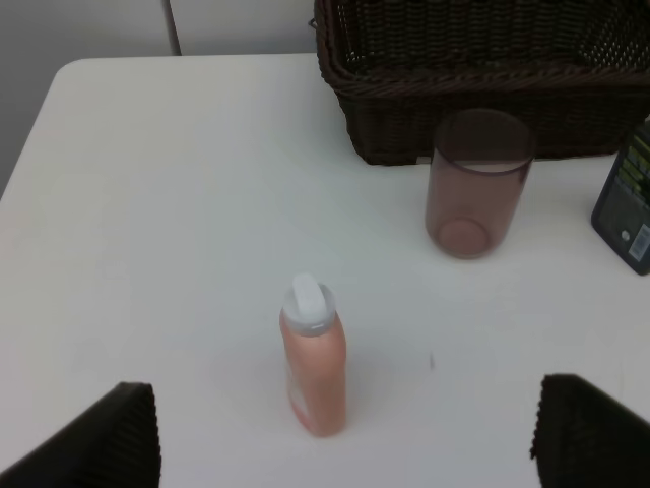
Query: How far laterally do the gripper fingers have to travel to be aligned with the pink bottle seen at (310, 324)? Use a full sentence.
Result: For the fingers to line up with the pink bottle seen at (310, 324), the hand should shift 0.5in left.
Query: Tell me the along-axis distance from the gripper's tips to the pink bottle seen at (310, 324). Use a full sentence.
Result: The approach-axis offset between the TCP and the pink bottle seen at (310, 324) is 6.6in.
